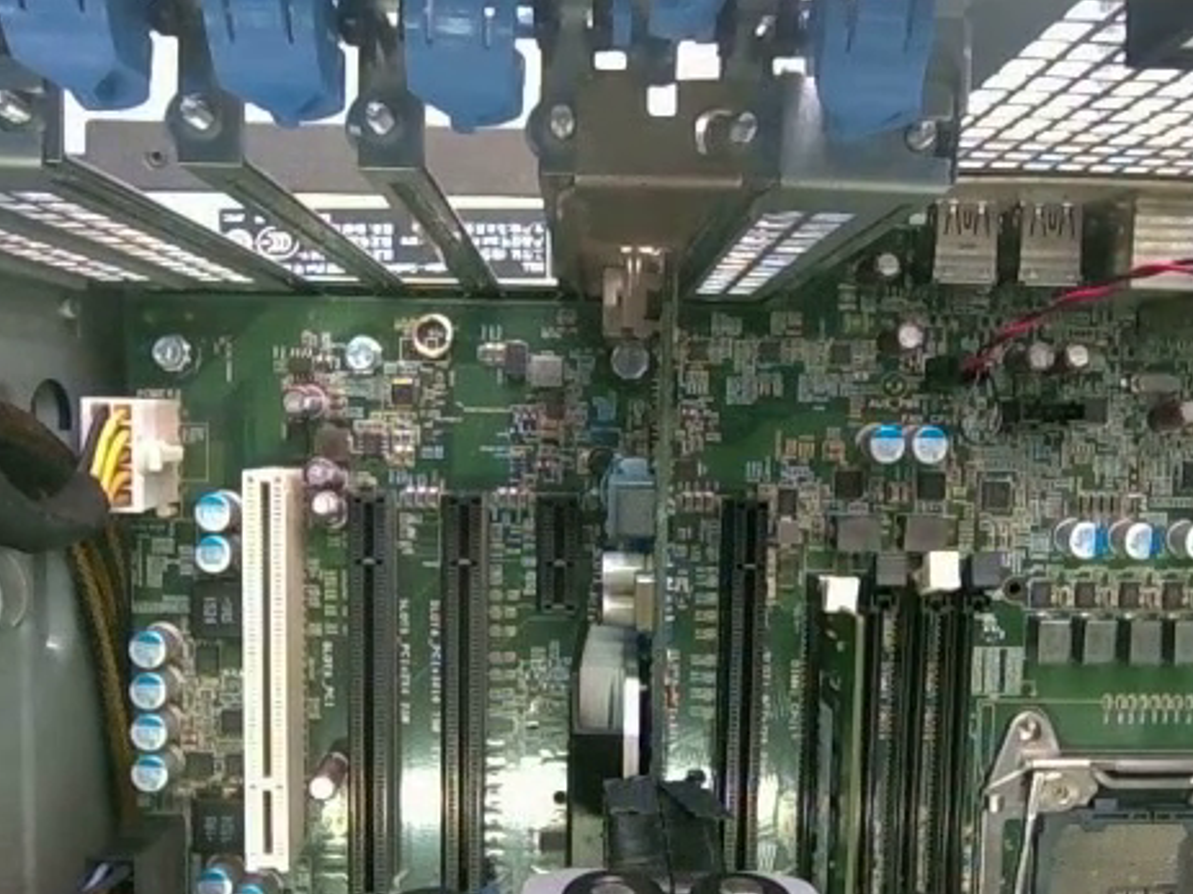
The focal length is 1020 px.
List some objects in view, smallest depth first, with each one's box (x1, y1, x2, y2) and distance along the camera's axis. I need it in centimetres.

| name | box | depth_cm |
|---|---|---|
| white power connector | [80, 397, 183, 513] | 20.5 |
| white PCI slot | [240, 469, 307, 873] | 21.5 |
| blue silver capacitor | [129, 706, 180, 752] | 21.8 |
| blue silver capacitor | [131, 750, 183, 794] | 21.9 |
| blue silver capacitor | [910, 425, 951, 466] | 22.1 |
| black PCI slot | [716, 497, 768, 868] | 22.4 |
| black RAM slot | [536, 495, 582, 613] | 22.4 |
| black PCI slot | [441, 495, 490, 891] | 22.4 |

